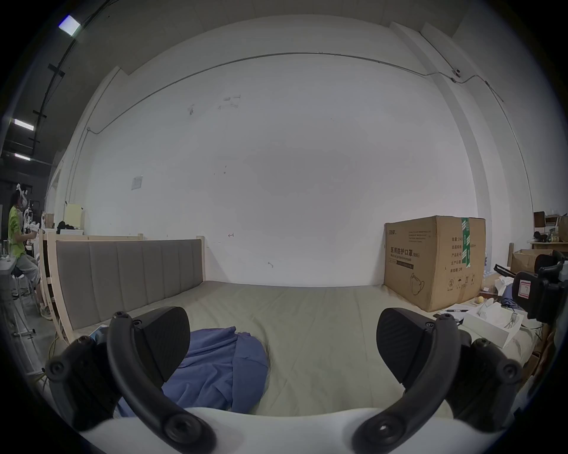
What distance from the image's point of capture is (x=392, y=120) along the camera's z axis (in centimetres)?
122.6

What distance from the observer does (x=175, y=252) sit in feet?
3.130

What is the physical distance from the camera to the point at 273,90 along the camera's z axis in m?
1.373

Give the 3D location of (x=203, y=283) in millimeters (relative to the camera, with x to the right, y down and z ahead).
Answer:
(-668, 458, 1240)

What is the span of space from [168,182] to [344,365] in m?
1.963

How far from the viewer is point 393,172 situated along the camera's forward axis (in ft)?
3.984

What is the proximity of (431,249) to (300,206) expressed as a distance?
0.947m

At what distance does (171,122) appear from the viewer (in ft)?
4.893

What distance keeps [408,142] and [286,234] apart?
1484 mm

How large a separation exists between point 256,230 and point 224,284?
508 millimetres

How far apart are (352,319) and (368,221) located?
0.819 m

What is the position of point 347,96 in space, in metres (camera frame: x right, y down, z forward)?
(0.645, -1.339, 1.286)

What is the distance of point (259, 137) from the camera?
1.356m

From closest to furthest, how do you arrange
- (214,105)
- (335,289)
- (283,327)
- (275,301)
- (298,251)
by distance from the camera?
(283,327), (275,301), (335,289), (298,251), (214,105)

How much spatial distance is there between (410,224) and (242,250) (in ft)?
4.015

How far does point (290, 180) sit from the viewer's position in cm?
130.7

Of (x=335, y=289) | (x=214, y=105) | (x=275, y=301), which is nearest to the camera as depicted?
(x=275, y=301)

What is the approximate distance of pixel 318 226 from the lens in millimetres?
1269

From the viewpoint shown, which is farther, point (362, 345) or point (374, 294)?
point (374, 294)

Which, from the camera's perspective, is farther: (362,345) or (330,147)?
(330,147)

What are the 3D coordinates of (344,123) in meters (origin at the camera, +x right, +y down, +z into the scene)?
(0.545, -0.954, 1.279)

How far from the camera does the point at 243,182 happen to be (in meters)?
1.350

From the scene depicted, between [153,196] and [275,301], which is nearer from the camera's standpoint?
[275,301]
